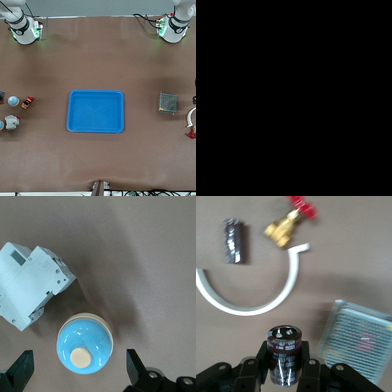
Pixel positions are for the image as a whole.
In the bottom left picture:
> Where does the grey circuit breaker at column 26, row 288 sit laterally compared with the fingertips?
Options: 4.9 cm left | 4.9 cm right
4.9 cm left
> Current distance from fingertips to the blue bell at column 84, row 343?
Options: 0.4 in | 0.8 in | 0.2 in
0.8 in
